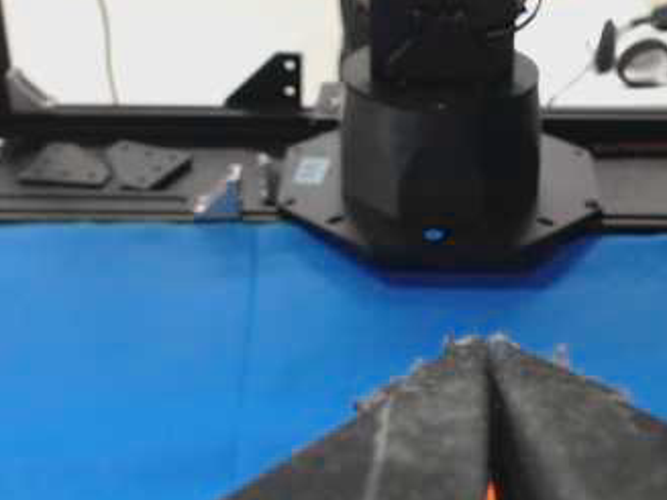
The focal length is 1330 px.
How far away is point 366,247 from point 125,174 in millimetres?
196

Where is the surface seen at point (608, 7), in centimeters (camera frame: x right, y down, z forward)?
(25.5, -22.5, 123.3)

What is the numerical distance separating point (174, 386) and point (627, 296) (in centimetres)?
23.6

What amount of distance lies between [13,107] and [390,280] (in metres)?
0.30

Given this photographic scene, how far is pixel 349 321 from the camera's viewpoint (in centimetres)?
67.6

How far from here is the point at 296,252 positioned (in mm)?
739

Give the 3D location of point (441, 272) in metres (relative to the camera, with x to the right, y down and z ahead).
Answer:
(0.058, 0.012, 0.709)

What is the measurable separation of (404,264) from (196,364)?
120mm

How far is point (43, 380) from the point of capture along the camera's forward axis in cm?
64.7

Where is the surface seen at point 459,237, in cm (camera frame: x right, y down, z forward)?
(6.6, -0.6, 68.9)

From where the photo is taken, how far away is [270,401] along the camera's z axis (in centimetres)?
62.1

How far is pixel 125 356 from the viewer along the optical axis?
26.04 inches

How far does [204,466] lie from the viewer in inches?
22.95

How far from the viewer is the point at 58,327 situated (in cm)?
68.6

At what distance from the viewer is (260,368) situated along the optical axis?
0.65 meters

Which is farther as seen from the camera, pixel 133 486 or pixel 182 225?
pixel 182 225

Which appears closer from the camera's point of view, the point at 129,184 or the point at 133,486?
the point at 133,486

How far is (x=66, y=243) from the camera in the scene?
0.76 meters

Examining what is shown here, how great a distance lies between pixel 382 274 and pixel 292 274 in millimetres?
48

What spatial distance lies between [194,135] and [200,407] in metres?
0.28
